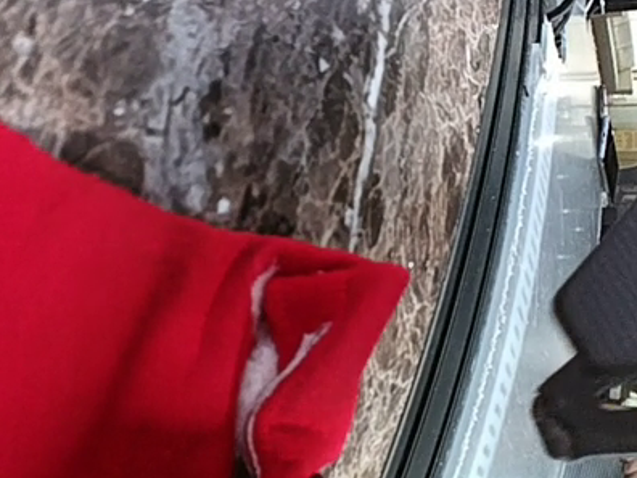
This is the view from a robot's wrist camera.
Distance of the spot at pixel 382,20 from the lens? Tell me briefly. Maybe 15 centimeters.
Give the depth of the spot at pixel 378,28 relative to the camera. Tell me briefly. I'd estimate 15 centimeters.
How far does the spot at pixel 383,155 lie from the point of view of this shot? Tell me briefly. That's 15 centimeters.
